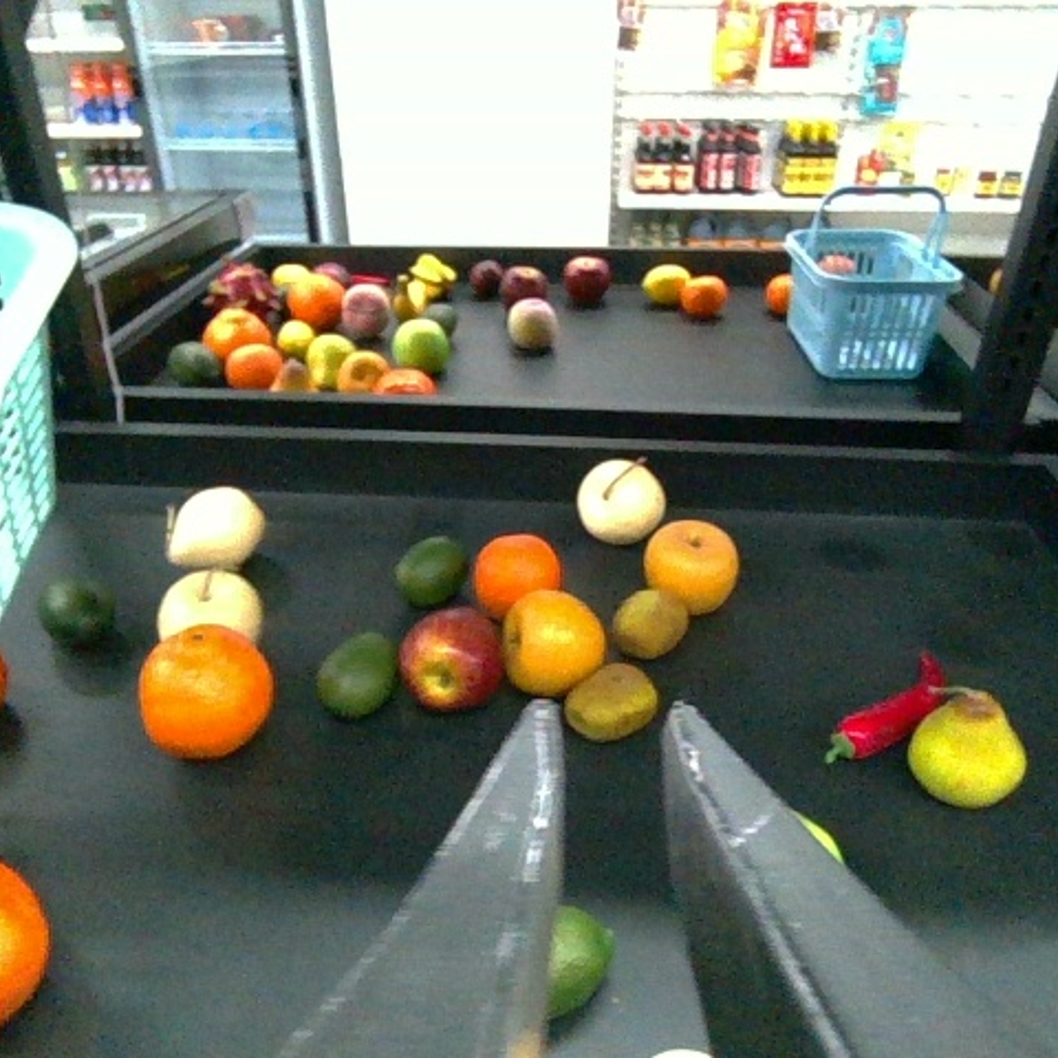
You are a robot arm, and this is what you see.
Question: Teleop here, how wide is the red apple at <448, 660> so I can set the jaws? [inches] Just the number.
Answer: 3.1

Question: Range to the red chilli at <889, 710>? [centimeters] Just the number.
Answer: 66.1

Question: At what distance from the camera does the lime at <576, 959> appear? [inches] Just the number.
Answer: 18.6

